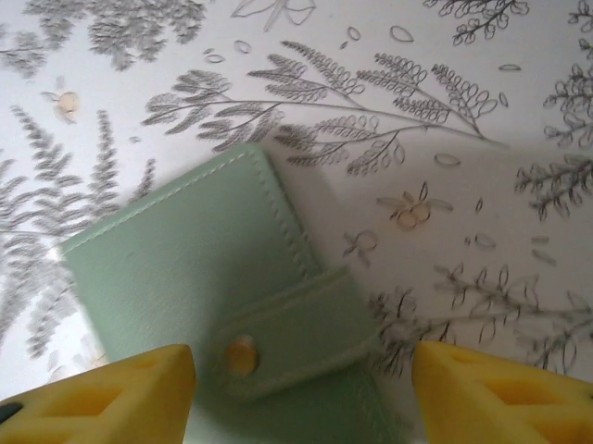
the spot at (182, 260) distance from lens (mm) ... 106
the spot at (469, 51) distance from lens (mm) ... 94
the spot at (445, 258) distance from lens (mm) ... 97
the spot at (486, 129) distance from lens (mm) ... 93
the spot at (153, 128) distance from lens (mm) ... 123
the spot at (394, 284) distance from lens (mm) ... 101
